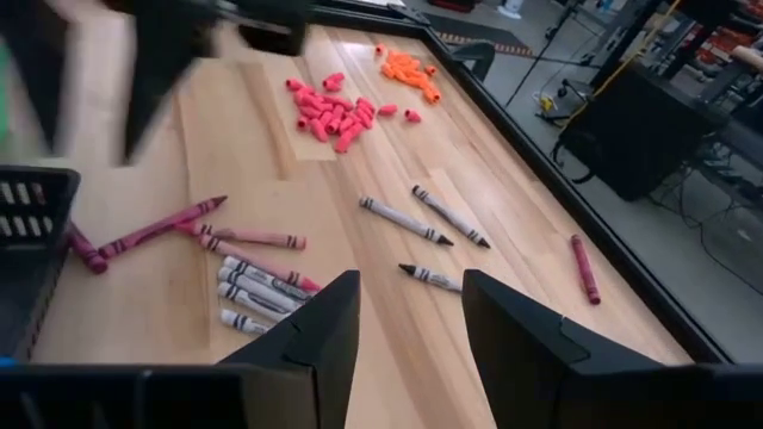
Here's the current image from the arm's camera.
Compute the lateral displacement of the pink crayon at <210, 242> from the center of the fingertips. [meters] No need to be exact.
left by 0.13 meters
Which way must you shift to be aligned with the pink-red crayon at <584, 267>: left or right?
right
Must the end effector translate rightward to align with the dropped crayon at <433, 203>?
yes
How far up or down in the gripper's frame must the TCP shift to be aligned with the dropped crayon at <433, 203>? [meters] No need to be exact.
down by 0.06 meters
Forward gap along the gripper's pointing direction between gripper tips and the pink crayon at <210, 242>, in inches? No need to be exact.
6 inches
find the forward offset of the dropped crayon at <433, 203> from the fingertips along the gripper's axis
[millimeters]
259 millimeters
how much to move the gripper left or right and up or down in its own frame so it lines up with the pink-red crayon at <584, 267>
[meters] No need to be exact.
right by 0.19 meters, down by 0.12 meters
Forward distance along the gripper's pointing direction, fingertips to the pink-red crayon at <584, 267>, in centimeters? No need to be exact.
24 centimeters
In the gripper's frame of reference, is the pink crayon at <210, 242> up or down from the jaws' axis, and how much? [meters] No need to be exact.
down by 0.06 meters
